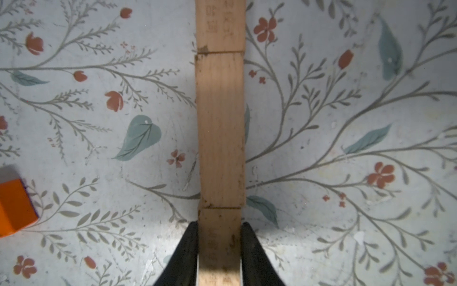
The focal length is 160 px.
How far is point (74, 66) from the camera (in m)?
0.097
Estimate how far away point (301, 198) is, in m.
0.101
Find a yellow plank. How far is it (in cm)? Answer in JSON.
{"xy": [219, 15], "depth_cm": 7.8}
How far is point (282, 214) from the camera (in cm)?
10.2
